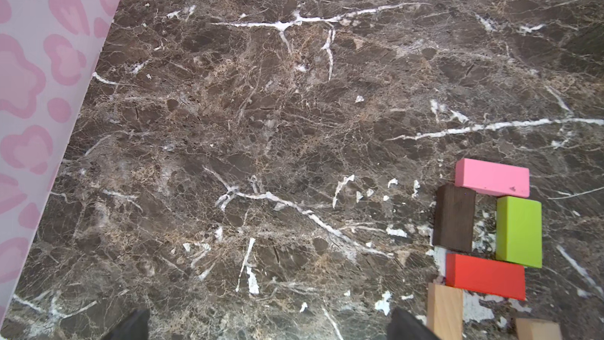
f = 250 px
Question: Is the marble @ (299, 86) within a radius of 400 millimeters around the gripper fingertips?
Answer: Yes

